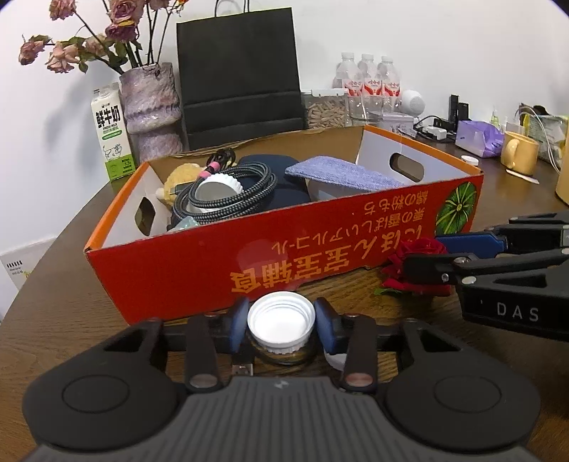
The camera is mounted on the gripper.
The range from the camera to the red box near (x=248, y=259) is 6.4 in.
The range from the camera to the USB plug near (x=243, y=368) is 5.4 in.
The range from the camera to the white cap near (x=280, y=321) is 5.5 in.
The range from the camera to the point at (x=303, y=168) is 9.4 in.
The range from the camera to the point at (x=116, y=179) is 21.4 in.
